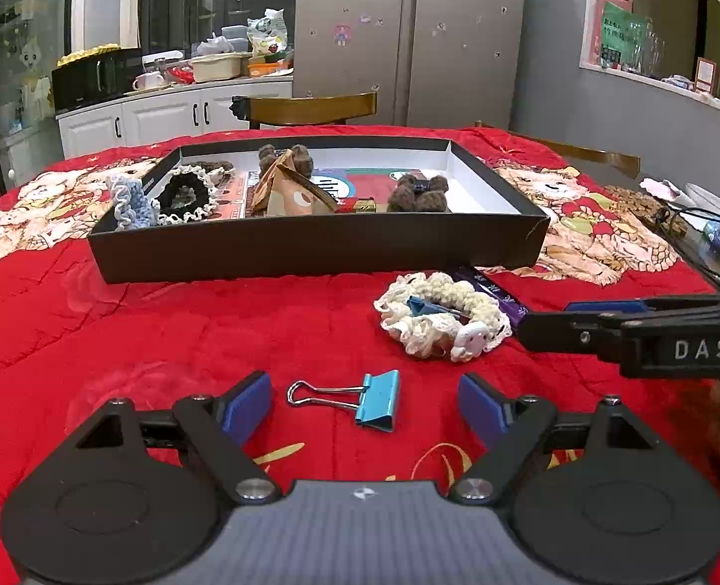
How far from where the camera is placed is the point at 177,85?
151.5 cm

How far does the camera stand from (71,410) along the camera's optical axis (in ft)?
0.439

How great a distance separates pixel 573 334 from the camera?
6.07 inches

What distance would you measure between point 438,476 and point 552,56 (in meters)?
1.601

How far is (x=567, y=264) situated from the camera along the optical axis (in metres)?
0.267

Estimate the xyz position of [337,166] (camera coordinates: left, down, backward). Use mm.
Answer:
(25, -141, -402)

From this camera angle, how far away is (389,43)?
1.194 m

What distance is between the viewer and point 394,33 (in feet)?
3.840

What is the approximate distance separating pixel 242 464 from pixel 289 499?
15 millimetres

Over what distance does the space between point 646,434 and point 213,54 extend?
6.740ft

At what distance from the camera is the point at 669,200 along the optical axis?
0.509 m

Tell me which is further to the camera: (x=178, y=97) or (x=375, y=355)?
(x=178, y=97)

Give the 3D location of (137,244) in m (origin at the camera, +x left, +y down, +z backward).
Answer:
(0.144, -0.031, -0.209)

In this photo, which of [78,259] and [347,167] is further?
[347,167]

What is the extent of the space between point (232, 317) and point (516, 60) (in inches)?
64.19

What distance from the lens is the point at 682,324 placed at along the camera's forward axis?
0.095 metres

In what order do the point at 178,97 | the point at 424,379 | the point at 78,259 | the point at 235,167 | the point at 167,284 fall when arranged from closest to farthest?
the point at 424,379 → the point at 167,284 → the point at 78,259 → the point at 235,167 → the point at 178,97

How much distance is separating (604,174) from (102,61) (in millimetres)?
2149

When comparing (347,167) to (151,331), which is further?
(347,167)

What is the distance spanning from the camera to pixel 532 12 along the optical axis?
114.7 centimetres

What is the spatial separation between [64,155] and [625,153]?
262.5 cm

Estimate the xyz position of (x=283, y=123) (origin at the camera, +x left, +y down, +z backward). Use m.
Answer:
(0.244, -0.534, -1.079)

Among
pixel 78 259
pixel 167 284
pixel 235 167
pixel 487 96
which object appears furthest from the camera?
pixel 487 96
